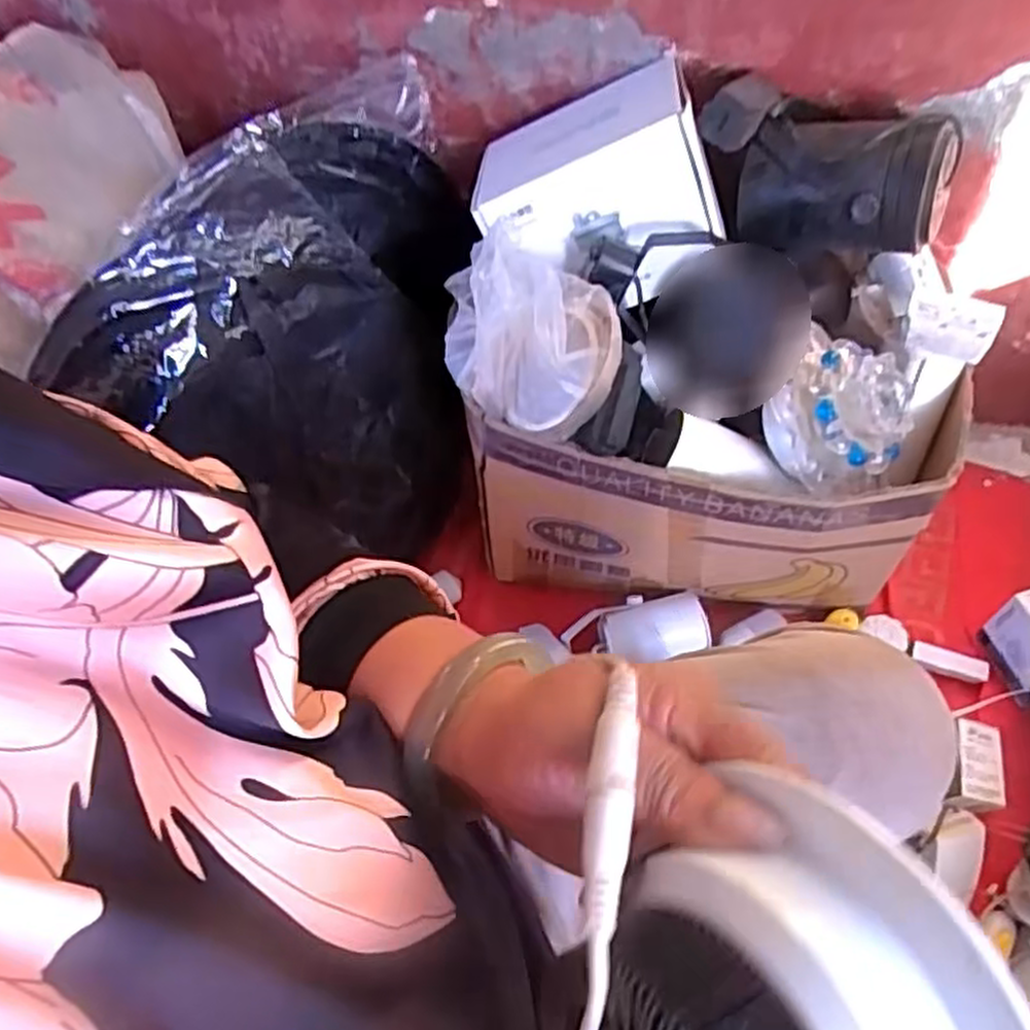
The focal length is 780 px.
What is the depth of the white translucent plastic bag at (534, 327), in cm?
65.7
